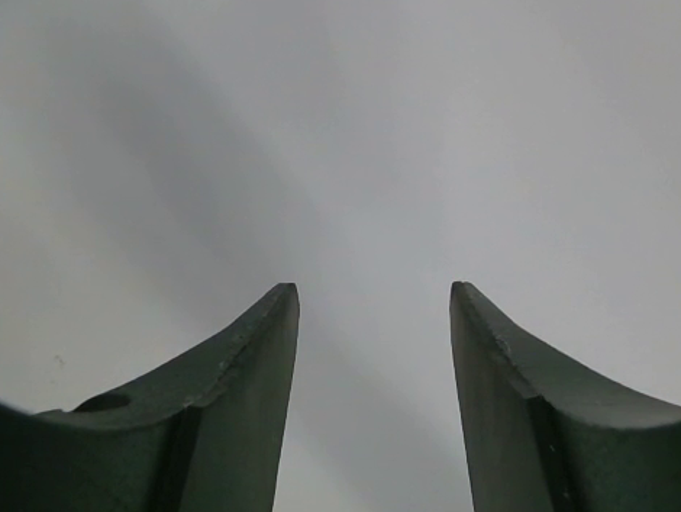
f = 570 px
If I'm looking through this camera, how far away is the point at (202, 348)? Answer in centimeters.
10.1 centimeters
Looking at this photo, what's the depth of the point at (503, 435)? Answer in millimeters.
88 millimeters
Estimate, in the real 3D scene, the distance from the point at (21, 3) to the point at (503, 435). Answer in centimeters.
25.5 centimeters
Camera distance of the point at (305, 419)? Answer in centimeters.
30.1 centimeters
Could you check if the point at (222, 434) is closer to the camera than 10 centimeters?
yes
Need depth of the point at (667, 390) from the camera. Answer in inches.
10.6 inches
